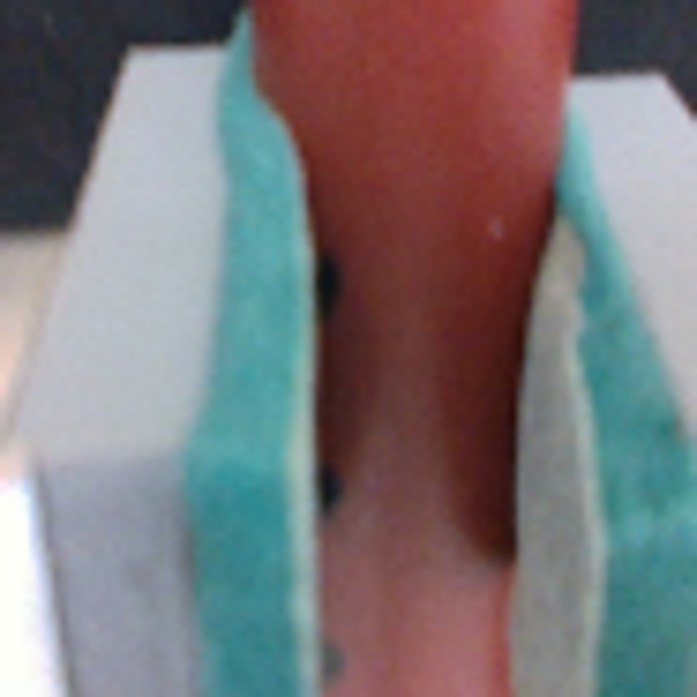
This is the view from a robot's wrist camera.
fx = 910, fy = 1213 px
1. Is the reddish-brown sausage at (408, 221) more distant from the camera than 3.1 centimetres? Answer yes or no.
Yes.
2. Point (400, 161) — depth? Reply in plain English.
Maybe 7.1 centimetres.
3. What's the distance to point (453, 408) from the camera position? Reply in plain English.
Depth: 7.9 centimetres.
